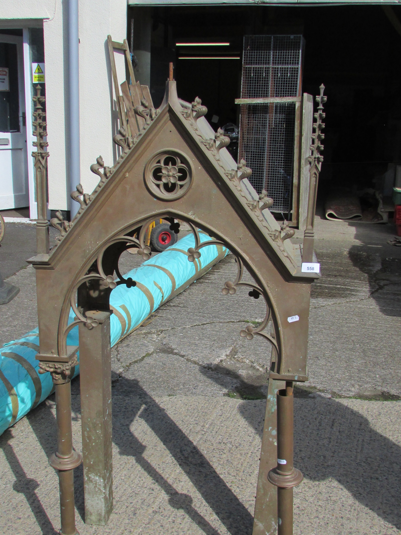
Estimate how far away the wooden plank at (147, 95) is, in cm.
800.0
